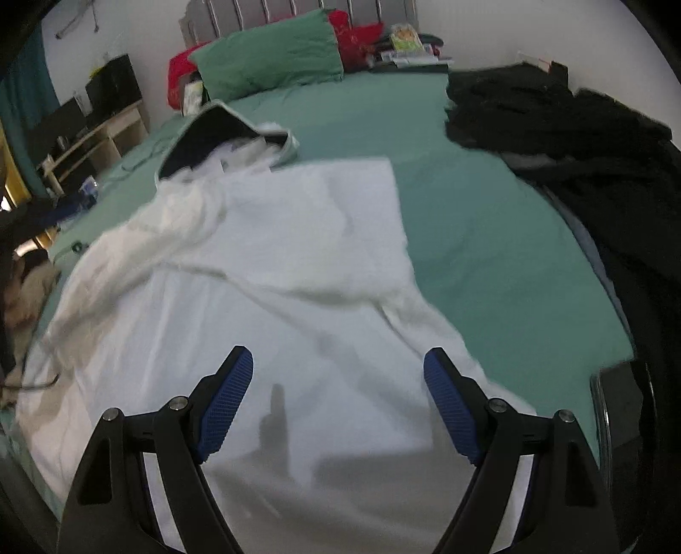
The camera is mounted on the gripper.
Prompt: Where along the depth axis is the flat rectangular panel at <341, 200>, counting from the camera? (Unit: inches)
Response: 8.9

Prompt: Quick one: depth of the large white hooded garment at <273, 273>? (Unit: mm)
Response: 194

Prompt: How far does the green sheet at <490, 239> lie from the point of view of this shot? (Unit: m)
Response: 0.196

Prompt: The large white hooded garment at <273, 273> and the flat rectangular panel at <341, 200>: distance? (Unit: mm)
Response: 89

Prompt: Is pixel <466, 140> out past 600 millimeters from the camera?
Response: no

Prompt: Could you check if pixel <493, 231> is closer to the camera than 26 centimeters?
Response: yes

